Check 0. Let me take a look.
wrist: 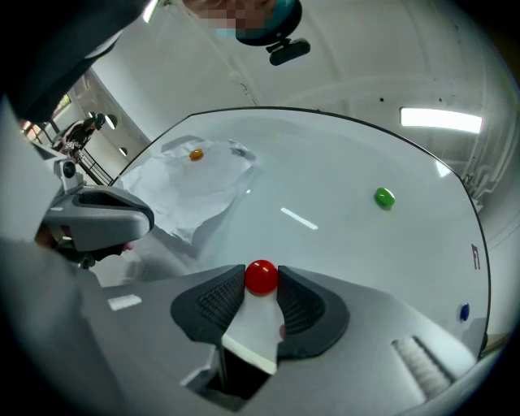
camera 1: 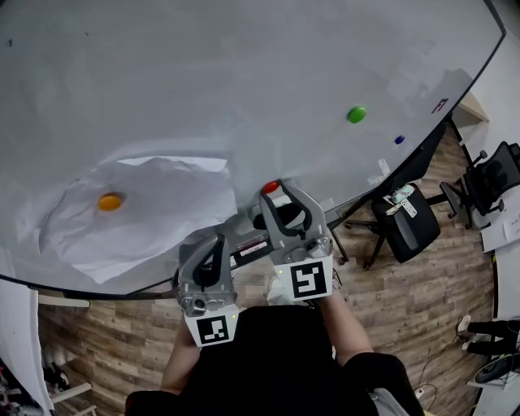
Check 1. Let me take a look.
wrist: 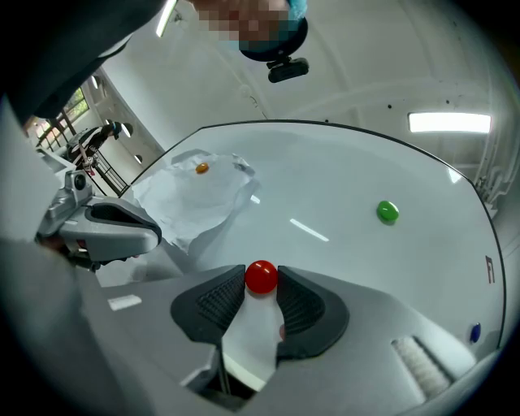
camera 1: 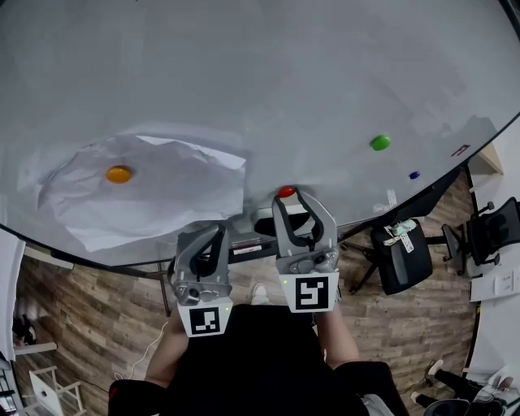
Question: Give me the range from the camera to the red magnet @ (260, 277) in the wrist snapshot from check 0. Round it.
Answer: ~10 cm

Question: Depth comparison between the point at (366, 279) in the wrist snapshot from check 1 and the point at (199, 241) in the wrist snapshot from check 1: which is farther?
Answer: the point at (199, 241) in the wrist snapshot from check 1

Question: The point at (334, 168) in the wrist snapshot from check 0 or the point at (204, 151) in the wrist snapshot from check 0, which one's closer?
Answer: the point at (334, 168) in the wrist snapshot from check 0

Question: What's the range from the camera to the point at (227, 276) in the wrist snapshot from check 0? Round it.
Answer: ~8 cm

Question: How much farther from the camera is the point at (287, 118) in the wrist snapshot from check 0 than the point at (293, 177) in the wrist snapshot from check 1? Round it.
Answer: 10 cm

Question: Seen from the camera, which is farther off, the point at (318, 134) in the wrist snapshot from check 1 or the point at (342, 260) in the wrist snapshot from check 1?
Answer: the point at (318, 134) in the wrist snapshot from check 1

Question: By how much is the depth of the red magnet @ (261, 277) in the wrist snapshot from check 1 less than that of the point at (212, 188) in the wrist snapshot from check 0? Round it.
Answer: 6 cm

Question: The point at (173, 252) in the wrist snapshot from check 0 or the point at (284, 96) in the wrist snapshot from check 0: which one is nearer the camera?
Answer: the point at (173, 252) in the wrist snapshot from check 0

